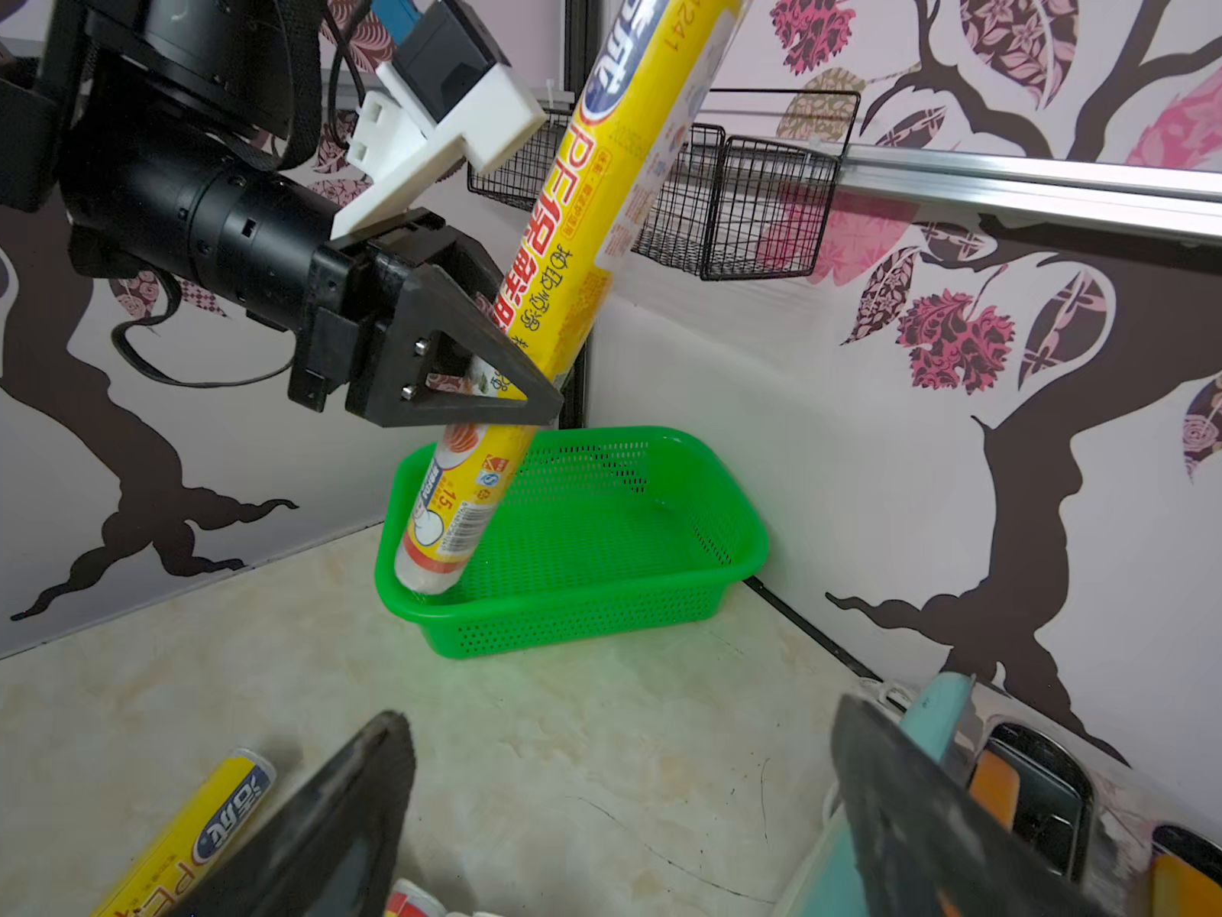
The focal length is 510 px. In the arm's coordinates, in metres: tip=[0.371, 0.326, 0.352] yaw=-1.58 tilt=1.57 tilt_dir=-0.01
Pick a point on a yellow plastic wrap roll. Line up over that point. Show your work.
Yellow plastic wrap roll: at (651, 78)
Where the gripper would land: below the image
Offset right in the image ≈ -0.002 m
Offset up in the image ≈ 0.164 m
Image right, in the arm's axes = (cos(yaw), sin(yaw)) = (cos(-1.58), sin(-1.58)) = (-0.009, -1.000)
Image up, in the arm's axes = (-sin(yaw), cos(yaw)) = (1.000, -0.009)
Move = offset right · image right + offset up · image up = -0.002 · (-0.009, -1.000) + 0.164 · (1.000, -0.009) = (0.164, 0.001) m
Target = tip + move = (0.371, 0.326) + (0.164, 0.001) = (0.535, 0.327) m
Length of the move = √(0.164² + 0.001²) = 0.164 m
Already lined up (within 0.02 m)? 0.164 ≥ 0.02, so no
